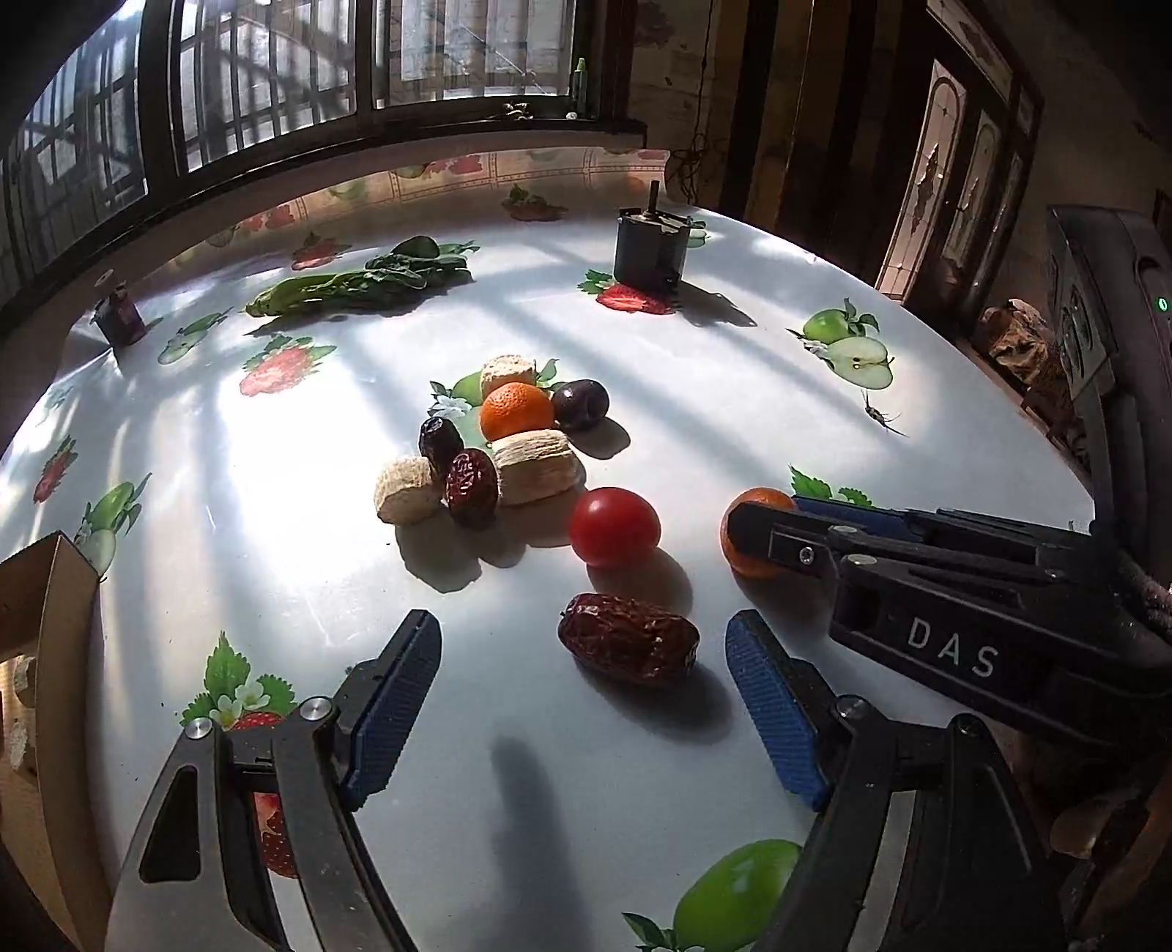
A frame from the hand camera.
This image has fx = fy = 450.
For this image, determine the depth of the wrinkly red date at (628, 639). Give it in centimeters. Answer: 12.6 cm
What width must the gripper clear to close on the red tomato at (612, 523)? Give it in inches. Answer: 1.3 in
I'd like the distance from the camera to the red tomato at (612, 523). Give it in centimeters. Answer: 15.2 cm
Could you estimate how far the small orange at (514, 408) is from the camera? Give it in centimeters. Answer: 18.5 cm
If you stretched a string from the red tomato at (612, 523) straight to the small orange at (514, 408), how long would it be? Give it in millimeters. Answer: 69 mm
